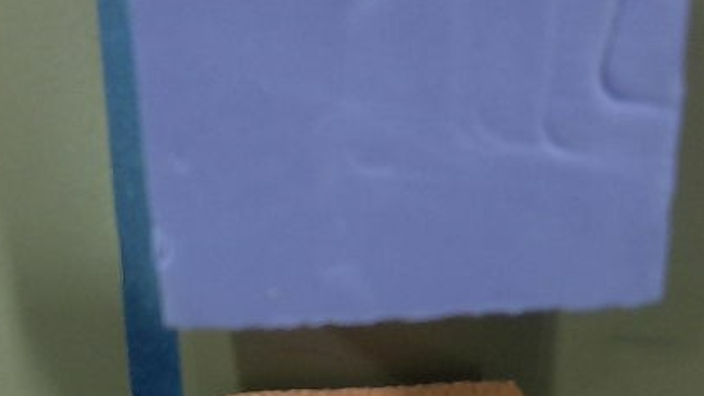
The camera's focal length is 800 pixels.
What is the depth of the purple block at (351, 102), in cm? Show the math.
Physical span ≈ 5.9 cm
Endpoints: (139, 102), (680, 102)
Span in pixels = 680 − 139 = 541 px
Depth = focal length × physical span ÷ span in pixels = 800 × 5.9 ÷ 541 = 8.7 cm
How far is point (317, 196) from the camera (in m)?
0.089
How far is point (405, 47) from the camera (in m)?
0.085
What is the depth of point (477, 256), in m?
0.090
